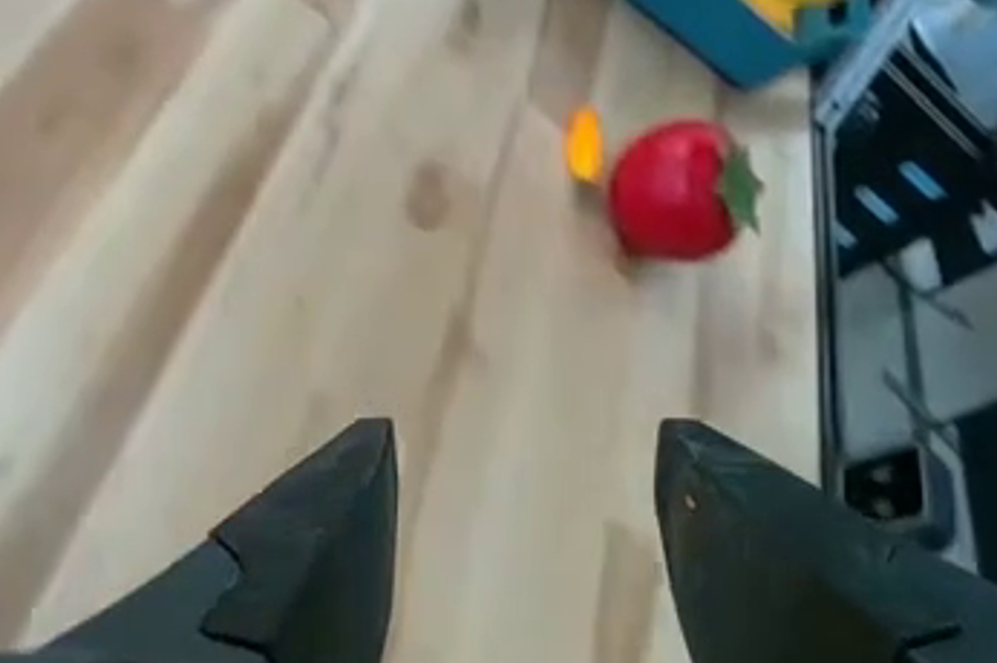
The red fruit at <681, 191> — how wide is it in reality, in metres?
0.07 m.

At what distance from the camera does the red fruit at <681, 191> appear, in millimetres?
418 mm.

